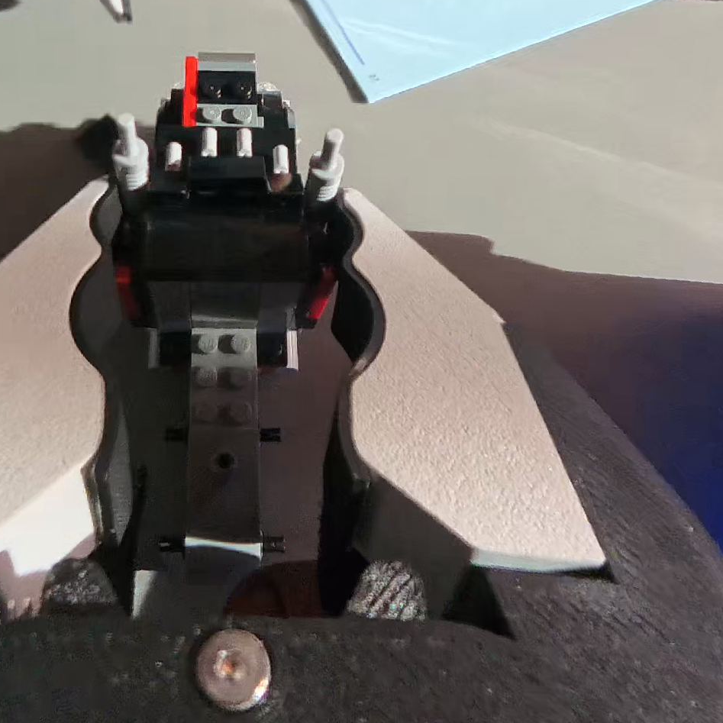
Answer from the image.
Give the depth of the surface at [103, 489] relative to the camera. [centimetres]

Depth: 7.1 centimetres.

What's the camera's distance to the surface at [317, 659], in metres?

It's 0.057 metres away.

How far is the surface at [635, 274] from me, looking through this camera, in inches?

The surface at [635, 274] sits about 7.7 inches away.

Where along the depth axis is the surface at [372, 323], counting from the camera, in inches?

About 3.9 inches.

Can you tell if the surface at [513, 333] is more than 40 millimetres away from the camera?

yes

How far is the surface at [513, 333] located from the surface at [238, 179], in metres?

My estimate is 0.062 metres.

